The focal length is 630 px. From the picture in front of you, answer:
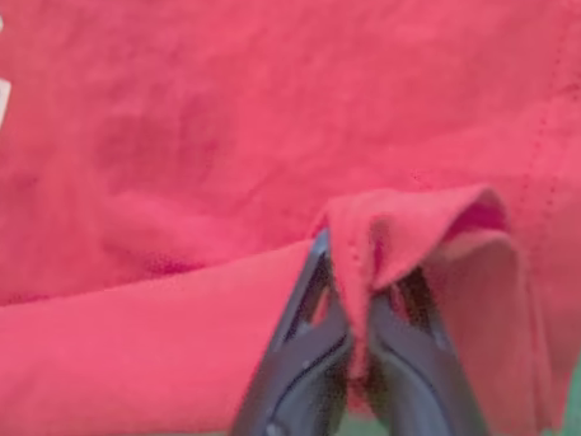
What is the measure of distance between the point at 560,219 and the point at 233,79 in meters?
0.069

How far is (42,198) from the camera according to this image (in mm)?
145

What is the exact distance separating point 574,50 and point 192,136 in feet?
0.252

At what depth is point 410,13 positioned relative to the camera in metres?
0.116

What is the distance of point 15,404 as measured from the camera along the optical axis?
0.140 metres

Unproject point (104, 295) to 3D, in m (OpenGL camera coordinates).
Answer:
(-0.037, -0.015, -0.136)

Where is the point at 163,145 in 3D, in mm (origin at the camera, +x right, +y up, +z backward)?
(-26, 15, -134)

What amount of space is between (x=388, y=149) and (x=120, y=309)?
62mm

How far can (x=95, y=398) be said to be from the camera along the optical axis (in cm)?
13.2

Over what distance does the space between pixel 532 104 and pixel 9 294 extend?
12.2 centimetres

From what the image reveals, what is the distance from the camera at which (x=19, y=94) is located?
5.54 inches

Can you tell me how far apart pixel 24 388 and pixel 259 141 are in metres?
0.069

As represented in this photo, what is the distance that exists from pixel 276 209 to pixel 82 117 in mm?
45

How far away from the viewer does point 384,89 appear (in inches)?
4.72

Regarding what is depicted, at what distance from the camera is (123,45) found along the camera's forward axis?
13.2cm

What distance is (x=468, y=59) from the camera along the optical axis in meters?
0.114

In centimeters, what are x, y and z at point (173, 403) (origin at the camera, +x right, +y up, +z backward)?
(-2.2, -3.5, -12.7)

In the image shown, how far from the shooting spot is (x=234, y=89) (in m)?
0.130
